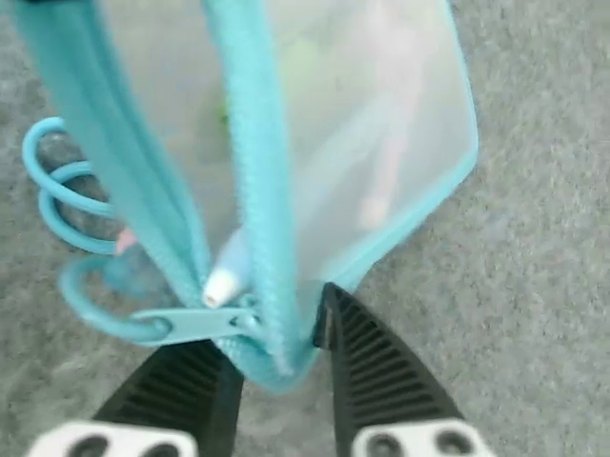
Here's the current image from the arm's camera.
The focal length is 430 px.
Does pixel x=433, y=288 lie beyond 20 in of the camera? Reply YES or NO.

NO

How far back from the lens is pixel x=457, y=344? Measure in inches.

9.3

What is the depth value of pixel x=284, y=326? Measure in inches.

4.2

